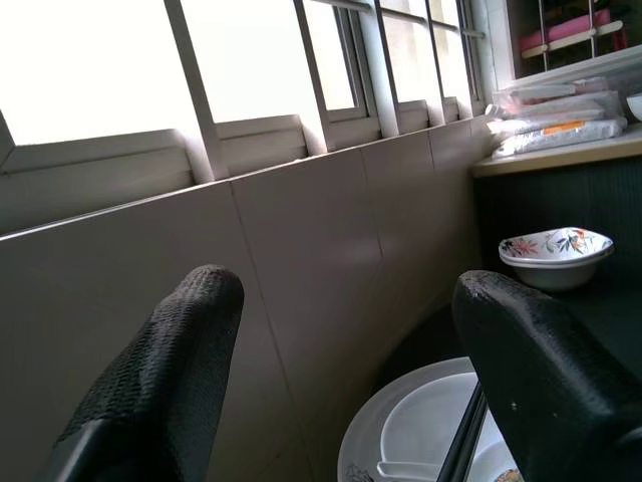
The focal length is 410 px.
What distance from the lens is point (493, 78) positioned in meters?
1.059

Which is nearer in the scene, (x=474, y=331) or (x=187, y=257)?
(x=474, y=331)

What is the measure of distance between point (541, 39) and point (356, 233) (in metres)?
0.922

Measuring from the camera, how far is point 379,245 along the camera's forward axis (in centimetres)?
49.7

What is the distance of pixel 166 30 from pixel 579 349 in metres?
0.388

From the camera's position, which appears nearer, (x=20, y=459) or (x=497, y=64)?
(x=20, y=459)

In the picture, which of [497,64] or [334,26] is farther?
[497,64]

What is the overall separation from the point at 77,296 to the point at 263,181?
0.169 m

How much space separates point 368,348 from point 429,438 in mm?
176

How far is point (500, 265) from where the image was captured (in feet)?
2.593

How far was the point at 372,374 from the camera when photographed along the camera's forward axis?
47.1cm

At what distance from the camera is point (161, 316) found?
73mm

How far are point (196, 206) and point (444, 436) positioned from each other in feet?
0.808

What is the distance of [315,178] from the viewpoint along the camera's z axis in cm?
40.5

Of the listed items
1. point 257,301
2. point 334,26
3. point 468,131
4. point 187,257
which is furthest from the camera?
point 468,131

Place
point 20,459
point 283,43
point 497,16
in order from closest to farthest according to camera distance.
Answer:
1. point 20,459
2. point 283,43
3. point 497,16

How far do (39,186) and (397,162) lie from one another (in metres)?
0.397

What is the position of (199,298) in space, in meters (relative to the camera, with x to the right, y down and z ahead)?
(-0.025, 0.012, 0.080)

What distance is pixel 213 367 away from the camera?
77 mm

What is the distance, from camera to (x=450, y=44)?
0.913m

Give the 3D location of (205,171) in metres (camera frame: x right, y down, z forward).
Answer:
(-0.110, -0.064, 0.376)

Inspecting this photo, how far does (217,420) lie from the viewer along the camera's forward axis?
81 mm

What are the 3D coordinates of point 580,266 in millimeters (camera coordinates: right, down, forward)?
(327, 33, 515)
